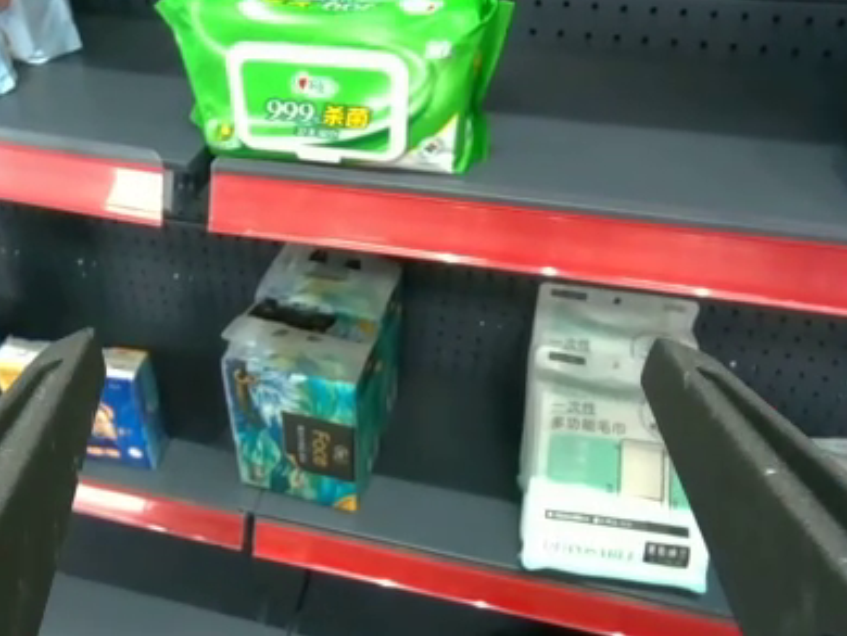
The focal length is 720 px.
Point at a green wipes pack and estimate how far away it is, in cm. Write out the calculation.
Pixel: (331, 79)
Edges: (190, 81), (489, 81)
Size in pixels = 489 - 190 = 299 px
Physical size ≈ 19.0 cm
Depth = focal length × physical size / size in pixels = 720 × 19.0 / 299 = 45.8 cm
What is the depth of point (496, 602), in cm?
69.2
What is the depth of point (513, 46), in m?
0.640
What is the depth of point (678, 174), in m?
0.469
